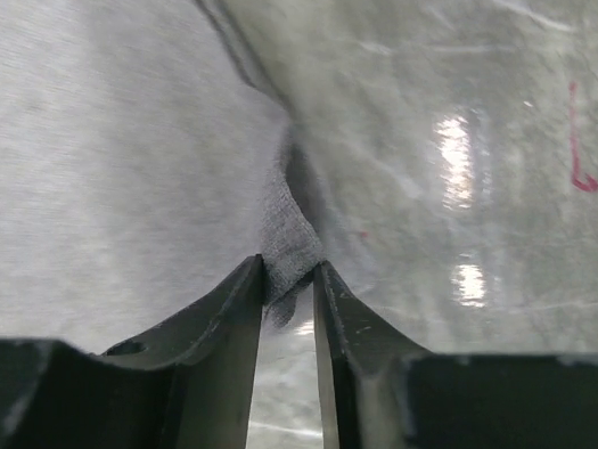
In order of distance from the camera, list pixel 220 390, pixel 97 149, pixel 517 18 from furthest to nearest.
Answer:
pixel 97 149
pixel 517 18
pixel 220 390

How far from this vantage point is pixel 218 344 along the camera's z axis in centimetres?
8.4

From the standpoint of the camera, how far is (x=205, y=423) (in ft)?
0.248

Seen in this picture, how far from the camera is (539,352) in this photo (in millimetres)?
183

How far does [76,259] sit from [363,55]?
0.139m

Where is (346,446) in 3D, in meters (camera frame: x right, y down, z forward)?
(0.007, 0.030, 0.061)

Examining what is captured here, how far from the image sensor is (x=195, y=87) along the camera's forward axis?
162mm

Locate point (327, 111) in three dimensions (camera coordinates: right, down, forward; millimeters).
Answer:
(10, -42, 163)

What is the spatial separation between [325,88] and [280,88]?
0.053ft

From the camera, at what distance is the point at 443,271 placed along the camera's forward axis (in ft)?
0.570

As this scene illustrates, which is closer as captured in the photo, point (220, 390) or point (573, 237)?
point (220, 390)

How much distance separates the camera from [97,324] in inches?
7.54

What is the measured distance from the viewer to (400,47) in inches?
6.12

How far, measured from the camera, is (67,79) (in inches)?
6.49

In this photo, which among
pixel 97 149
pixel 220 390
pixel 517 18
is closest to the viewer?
pixel 220 390

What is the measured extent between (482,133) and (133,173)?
0.132 meters

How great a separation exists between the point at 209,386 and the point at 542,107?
0.147 meters

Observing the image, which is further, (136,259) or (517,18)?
(136,259)

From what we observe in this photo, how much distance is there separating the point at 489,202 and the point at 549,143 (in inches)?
1.17

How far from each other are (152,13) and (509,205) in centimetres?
14.8

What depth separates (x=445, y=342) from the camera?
7.13 inches

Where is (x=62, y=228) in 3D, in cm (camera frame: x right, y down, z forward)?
(-9.6, 0.2, 18.1)

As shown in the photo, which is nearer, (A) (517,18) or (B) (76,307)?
(A) (517,18)
